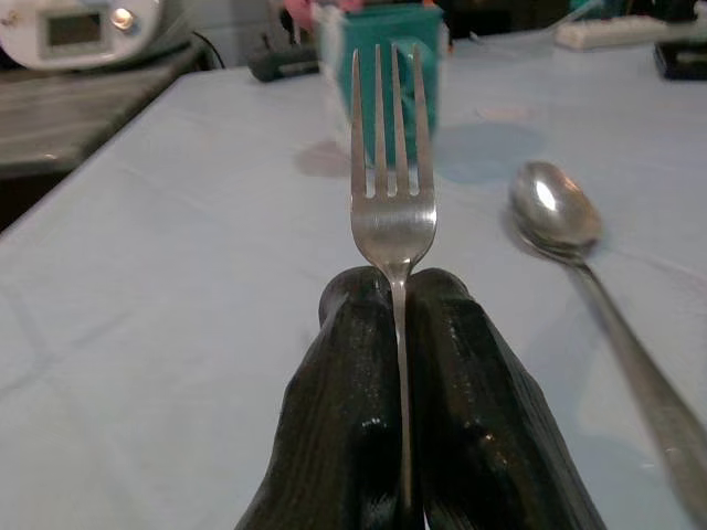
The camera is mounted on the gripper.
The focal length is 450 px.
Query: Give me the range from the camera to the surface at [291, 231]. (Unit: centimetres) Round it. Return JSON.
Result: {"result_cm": 23}
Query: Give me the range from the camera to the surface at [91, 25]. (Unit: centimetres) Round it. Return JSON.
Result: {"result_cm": 69}
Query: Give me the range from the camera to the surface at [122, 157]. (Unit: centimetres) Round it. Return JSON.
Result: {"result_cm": 36}
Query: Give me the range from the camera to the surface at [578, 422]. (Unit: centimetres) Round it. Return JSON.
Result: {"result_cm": 13}
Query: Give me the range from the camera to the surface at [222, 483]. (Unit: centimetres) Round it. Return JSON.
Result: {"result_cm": 12}
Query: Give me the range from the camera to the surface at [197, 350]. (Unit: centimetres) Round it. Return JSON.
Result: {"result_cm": 17}
